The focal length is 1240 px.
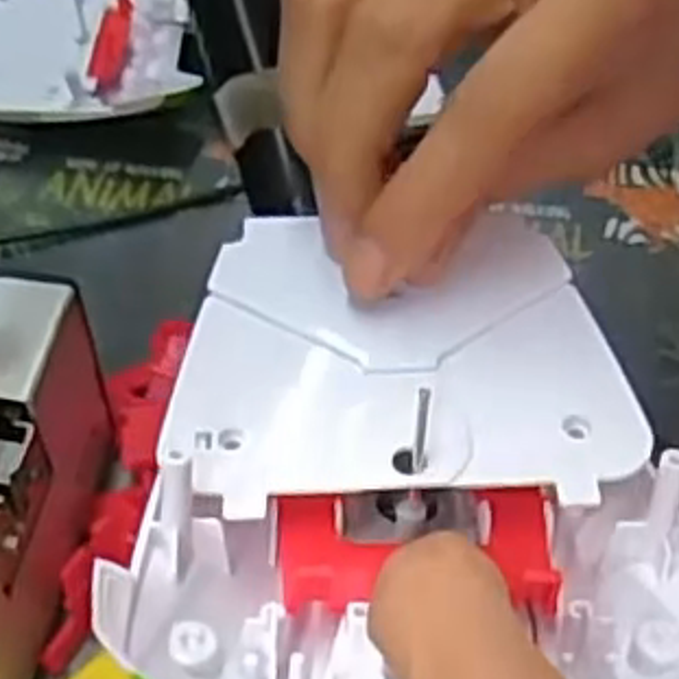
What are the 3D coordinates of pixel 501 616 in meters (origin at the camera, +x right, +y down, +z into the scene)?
(0.023, 0.039, 0.175)

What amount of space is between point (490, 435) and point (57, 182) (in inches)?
11.36

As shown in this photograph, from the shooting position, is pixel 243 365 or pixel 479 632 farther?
pixel 243 365

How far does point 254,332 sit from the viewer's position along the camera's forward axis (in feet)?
0.76

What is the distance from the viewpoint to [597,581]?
220mm

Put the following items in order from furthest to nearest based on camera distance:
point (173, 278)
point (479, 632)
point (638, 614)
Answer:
point (173, 278) > point (638, 614) > point (479, 632)

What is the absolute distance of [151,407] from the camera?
0.39 metres

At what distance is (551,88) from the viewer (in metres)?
0.21

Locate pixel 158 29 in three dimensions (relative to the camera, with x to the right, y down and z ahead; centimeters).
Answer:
(-7.1, -12.2, 48.8)

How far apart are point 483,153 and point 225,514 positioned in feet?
0.25

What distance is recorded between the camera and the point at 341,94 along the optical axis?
0.718 ft

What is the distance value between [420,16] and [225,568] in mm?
100

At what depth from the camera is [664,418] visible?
41.3 centimetres

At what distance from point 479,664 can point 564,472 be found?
51 millimetres

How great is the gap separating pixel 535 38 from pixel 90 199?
0.901 ft

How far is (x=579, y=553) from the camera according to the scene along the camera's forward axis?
8.75 inches

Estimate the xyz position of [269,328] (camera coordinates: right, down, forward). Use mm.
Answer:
(-13, -2, 232)

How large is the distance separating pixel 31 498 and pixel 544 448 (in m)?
0.16

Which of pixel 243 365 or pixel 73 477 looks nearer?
pixel 243 365

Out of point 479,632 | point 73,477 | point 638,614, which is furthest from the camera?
point 73,477

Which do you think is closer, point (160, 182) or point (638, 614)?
point (638, 614)

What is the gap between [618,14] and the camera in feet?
0.71

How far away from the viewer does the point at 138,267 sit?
45.4 centimetres
